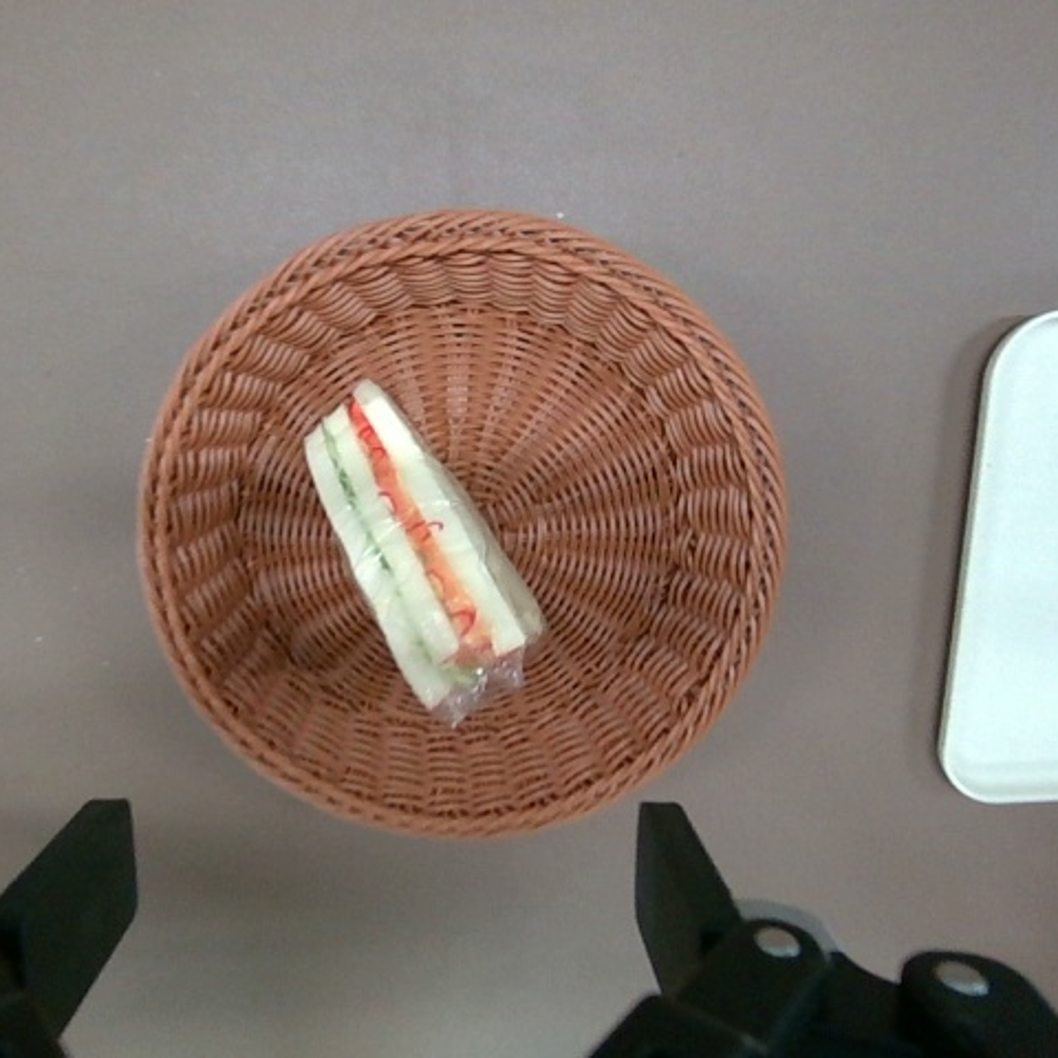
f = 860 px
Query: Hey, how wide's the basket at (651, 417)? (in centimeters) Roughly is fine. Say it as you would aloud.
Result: Twenty-nine centimetres
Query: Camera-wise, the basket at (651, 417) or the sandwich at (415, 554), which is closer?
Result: The sandwich
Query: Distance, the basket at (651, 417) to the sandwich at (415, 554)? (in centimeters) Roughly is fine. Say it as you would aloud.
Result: Fifteen centimetres
